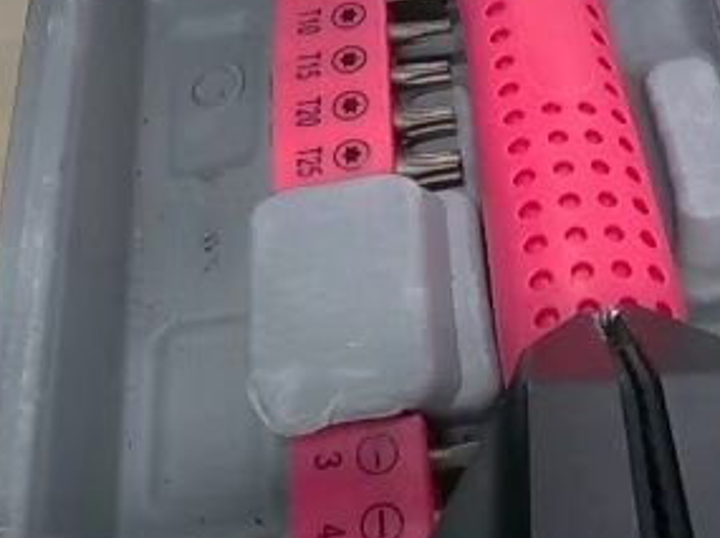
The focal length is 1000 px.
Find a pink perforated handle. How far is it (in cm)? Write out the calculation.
Location: (577, 241)
Edges: (476, 122), (624, 88)
Apparent span = sqrt((624 - 476)^2 + (122 - 88)^2) = 152 px
Actual span ≈ 2.0 cm
Depth = focal length * actual span / apparent span = 1000 * 2.0 / 152 = 13.2 cm
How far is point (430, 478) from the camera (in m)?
0.110
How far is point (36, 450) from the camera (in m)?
0.113
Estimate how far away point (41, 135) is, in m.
0.131
